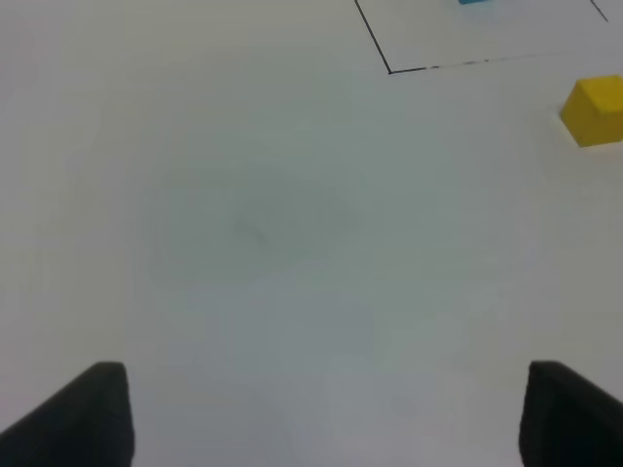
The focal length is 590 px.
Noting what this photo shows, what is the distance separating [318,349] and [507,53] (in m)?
0.32

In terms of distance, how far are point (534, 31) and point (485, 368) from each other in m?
0.33

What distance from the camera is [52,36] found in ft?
1.75

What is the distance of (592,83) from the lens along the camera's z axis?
1.478 ft

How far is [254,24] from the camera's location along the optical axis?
0.54 m

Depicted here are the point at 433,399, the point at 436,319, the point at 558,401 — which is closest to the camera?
the point at 558,401

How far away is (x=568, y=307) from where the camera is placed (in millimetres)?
367

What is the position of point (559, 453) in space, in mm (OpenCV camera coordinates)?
(43, 39, 103)

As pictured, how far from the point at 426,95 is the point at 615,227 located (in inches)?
6.81

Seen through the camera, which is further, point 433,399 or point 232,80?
point 232,80

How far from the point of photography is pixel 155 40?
0.53m

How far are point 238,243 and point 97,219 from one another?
0.10 metres

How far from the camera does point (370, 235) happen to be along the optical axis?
400mm

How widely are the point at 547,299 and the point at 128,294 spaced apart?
262 mm

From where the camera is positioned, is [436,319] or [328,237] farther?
[328,237]

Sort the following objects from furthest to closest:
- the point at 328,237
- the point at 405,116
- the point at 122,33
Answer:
the point at 122,33 → the point at 405,116 → the point at 328,237

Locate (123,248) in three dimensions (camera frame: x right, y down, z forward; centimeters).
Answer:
(-12.5, 1.2, 39.8)

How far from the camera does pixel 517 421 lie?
0.33m

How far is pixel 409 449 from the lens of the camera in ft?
1.04

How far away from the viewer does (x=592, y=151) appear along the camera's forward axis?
444 mm

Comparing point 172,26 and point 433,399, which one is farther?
point 172,26

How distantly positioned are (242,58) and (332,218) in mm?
187

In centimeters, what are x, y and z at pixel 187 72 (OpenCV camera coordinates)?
(-10.4, -13.3, 50.2)
